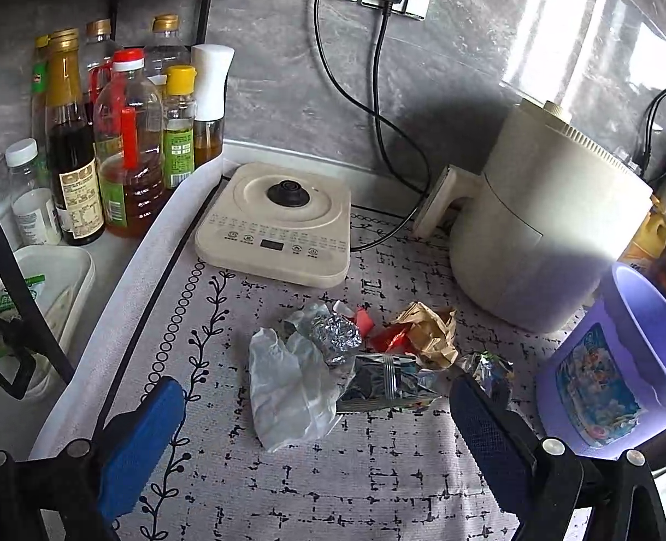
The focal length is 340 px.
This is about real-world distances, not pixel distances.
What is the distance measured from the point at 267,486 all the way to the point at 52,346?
0.177 metres

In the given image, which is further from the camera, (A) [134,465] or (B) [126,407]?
(B) [126,407]

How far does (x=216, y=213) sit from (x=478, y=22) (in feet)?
1.454

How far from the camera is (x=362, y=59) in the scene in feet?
1.299

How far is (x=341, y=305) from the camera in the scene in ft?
1.068

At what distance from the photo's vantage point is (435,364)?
1.001 ft

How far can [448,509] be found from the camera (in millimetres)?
211

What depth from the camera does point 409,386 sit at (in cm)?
23.1

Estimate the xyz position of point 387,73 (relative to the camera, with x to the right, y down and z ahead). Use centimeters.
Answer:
(7.8, -27.5, 40.8)

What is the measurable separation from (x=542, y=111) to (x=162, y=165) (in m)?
0.426

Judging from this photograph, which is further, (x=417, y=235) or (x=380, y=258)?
(x=417, y=235)

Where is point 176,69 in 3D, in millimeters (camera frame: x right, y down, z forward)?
(-171, -229, 298)

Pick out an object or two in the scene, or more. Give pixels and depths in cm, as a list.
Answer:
- foil ball [335, 336]: 27.4 cm
- patterned mat [370, 536]: 18.7 cm
- white plastic scrap [288, 388]: 24.3 cm

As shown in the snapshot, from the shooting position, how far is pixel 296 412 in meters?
0.228

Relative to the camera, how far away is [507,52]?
14.32 inches

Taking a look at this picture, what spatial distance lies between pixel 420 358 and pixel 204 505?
0.761ft

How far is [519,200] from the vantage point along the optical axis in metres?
0.318

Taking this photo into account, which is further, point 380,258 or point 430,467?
point 380,258
